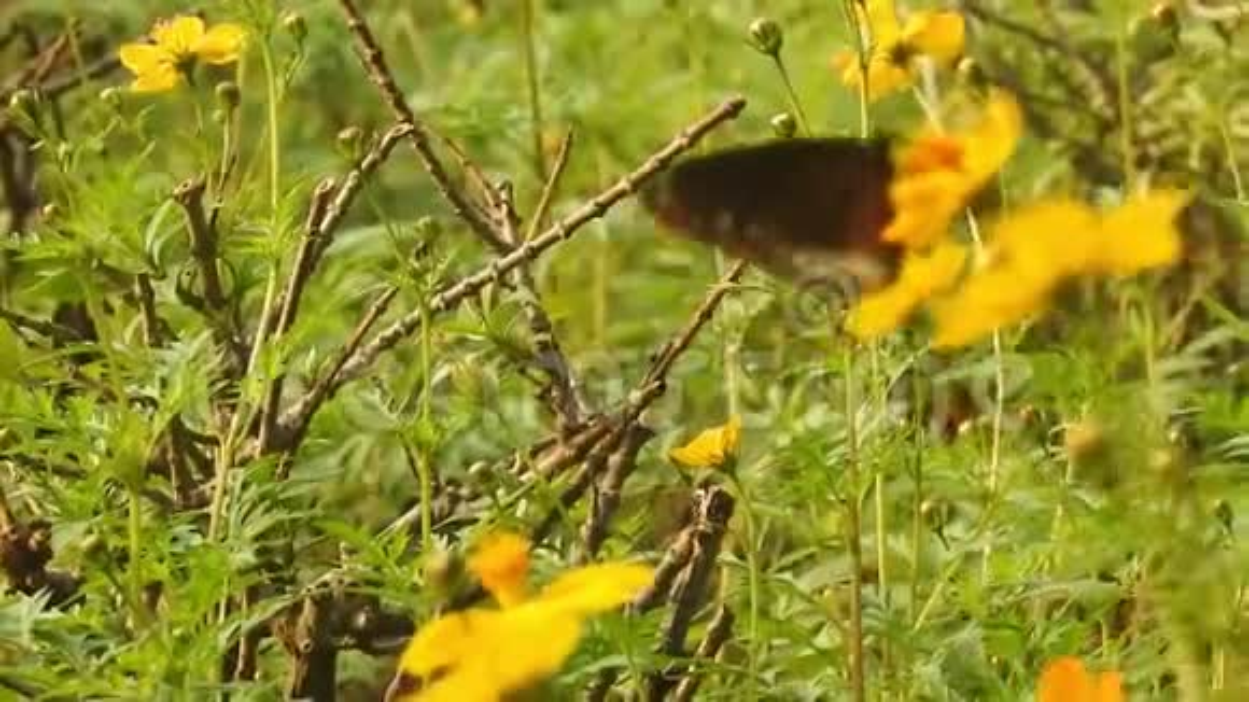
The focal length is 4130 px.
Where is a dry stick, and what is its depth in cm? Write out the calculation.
Location: (502, 263)
Edges: (283, 418), (744, 100)
Size in pixels = sqrt((744 - 283)^2 + (418 - 100)^2) = 560 px
Real size ≈ 16.7 cm
Depth = focal length * real size / size in pixels = 4130 * 16.7 / 560 = 123.2 cm
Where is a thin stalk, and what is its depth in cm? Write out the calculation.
Location: (425, 427)
Edges: (423, 304), (425, 552)
Size in pixels = sqrt((425 - 423)^2 + (552 - 304)^2) = 248 px
Real size ≈ 6.5 cm
Depth = focal length * real size / size in pixels = 4130 * 6.5 / 248 = 108.2 cm
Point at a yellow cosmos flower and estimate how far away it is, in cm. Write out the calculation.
Location: (1056, 259)
Edges: (935, 315), (1187, 201)
Size in pixels = sqrt((1187 - 935)^2 + (315 - 201)^2) = 277 px
Real size ≈ 6.1 cm
Depth = focal length * real size / size in pixels = 4130 * 6.1 / 277 = 90.9 cm
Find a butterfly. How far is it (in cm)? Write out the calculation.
Location: (789, 207)
Edges: (644, 190), (890, 218)
Size in pixels = sqrt((890 - 644)^2 + (218 - 190)^2) = 248 px
Real size ≈ 6.8 cm
Depth = focal length * real size / size in pixels = 4130 * 6.8 / 248 = 113.2 cm
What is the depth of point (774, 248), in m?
1.152
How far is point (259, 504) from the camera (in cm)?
115.8
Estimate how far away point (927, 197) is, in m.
0.970
